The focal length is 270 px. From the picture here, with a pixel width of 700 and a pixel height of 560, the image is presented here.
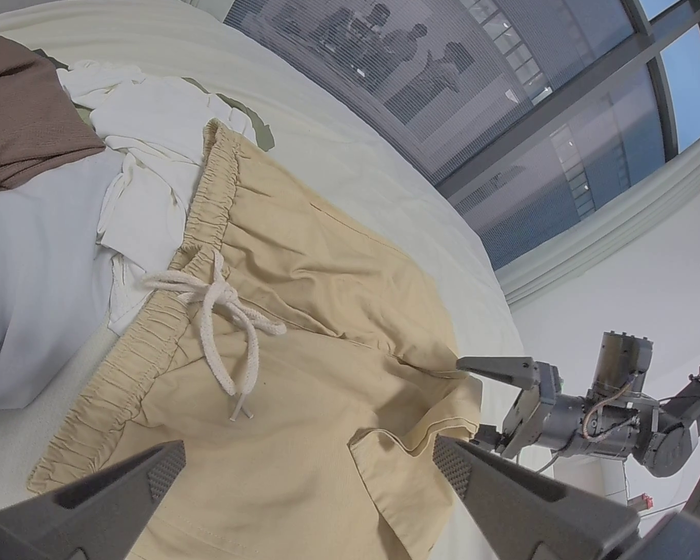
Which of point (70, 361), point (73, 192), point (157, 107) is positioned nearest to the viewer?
point (70, 361)

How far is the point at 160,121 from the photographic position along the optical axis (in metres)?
0.180

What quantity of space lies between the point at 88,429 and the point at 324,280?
0.212 meters

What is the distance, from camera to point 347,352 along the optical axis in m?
0.243

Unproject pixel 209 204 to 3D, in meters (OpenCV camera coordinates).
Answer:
(-0.106, -0.060, 0.182)

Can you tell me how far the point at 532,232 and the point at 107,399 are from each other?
1.679 m

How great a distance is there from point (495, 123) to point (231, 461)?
141.0cm

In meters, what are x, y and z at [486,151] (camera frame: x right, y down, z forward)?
(0.626, -0.582, 1.096)

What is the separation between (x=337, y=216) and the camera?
0.375 meters

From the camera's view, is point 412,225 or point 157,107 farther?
point 412,225

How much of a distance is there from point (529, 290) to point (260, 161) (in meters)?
1.517

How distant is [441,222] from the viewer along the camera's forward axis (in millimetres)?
823

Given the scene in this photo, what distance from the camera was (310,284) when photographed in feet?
0.746

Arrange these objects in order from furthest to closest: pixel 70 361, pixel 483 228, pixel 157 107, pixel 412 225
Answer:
pixel 483 228, pixel 412 225, pixel 157 107, pixel 70 361

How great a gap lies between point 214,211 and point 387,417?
9.79 inches

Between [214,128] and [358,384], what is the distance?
0.903 ft

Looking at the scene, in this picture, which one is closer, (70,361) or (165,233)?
(70,361)

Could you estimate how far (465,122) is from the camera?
3.490ft

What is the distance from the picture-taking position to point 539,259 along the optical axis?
1236 mm

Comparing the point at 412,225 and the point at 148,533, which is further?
the point at 412,225

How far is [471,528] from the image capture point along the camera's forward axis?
259mm

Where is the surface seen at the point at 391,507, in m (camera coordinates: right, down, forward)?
(0.047, 0.208, 0.193)

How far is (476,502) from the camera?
0.211 ft
